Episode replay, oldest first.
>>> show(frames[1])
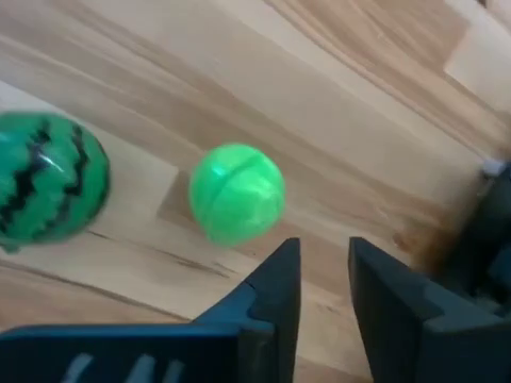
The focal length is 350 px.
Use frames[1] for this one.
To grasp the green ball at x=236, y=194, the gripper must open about 1.9 in.
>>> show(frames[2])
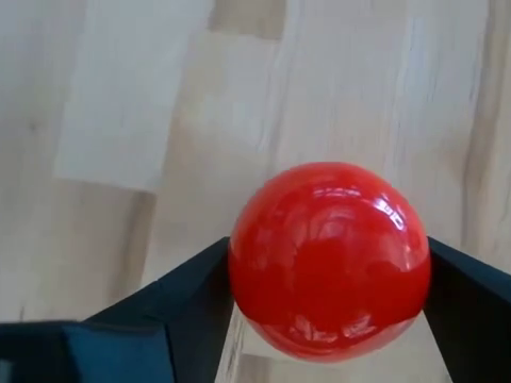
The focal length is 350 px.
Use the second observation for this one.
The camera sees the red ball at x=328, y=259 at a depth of 3.0 in.
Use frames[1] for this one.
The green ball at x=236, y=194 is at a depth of 6.5 in.
